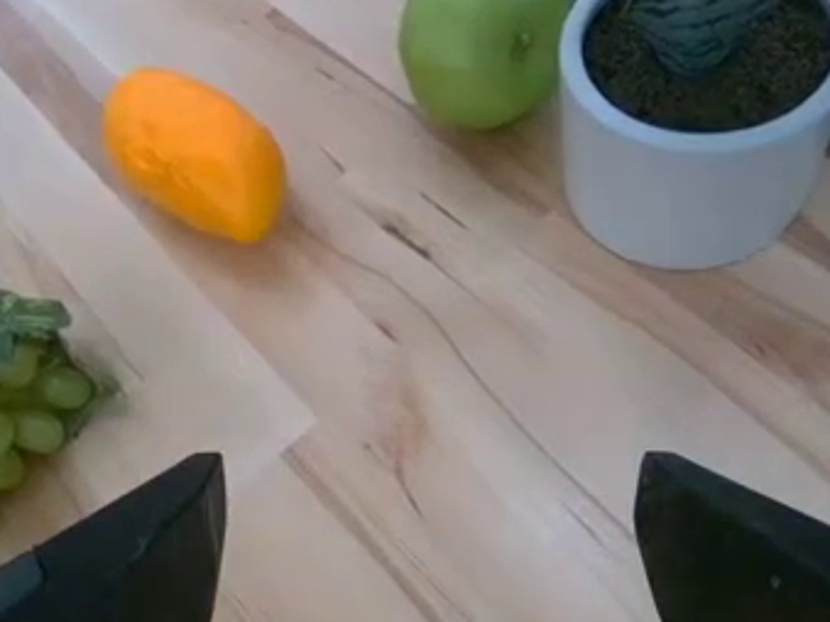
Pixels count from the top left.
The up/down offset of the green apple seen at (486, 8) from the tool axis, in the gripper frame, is 7.3 cm up.
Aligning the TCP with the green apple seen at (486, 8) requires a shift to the right.
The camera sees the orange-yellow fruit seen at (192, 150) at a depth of 32.9 cm.
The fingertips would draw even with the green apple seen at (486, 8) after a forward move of 23.9 cm.
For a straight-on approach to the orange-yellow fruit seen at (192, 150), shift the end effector 8.1 cm to the left and 1.9 cm up.
